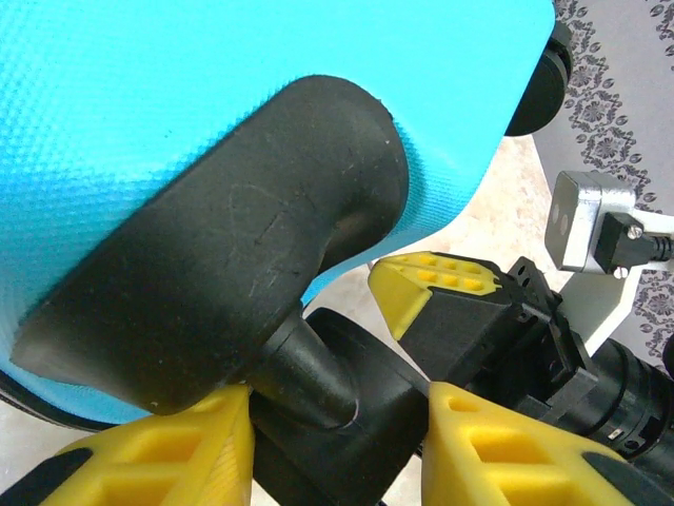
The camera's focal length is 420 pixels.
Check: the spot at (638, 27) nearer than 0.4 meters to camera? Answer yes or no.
no

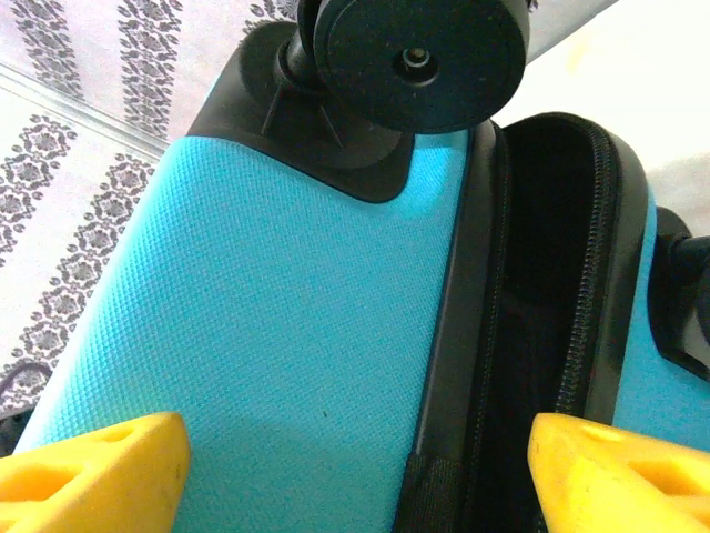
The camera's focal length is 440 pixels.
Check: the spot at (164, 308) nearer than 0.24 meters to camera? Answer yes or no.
yes

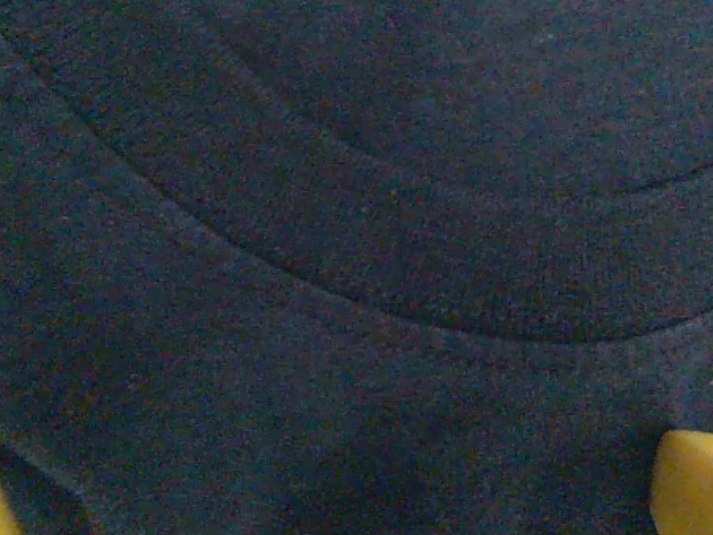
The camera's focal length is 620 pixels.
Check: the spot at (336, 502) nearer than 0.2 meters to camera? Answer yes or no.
yes

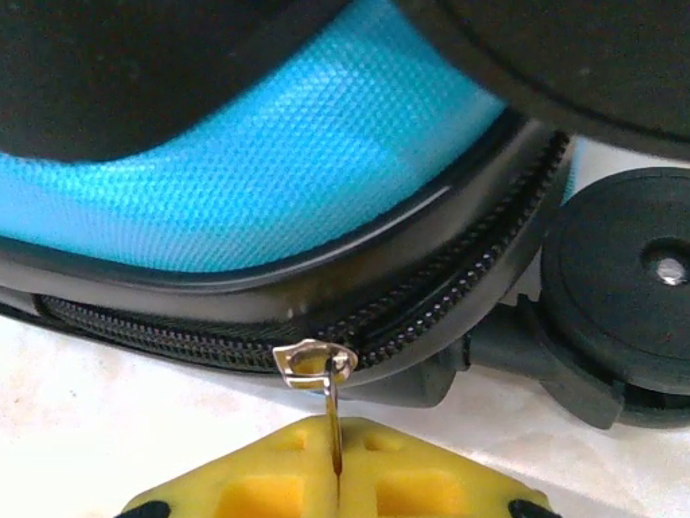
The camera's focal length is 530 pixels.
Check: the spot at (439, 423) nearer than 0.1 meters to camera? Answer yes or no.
no

